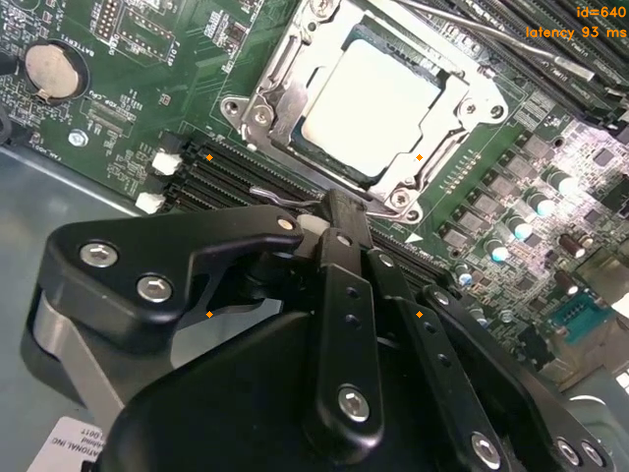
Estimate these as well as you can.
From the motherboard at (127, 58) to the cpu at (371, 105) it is 3.9 inches.
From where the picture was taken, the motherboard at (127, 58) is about 6.1 inches away.
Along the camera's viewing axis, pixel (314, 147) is 6.5 inches out.
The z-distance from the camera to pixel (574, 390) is 7.7 inches.
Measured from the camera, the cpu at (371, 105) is 6.1 inches away.
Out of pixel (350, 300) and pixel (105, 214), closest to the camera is pixel (350, 300).
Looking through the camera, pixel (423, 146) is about 6.4 inches away.
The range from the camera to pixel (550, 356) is 7.8 inches.
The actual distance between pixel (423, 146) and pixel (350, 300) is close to 3.8 inches.
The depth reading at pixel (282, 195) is 7.1 inches.
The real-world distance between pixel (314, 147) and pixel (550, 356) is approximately 6.4 inches.
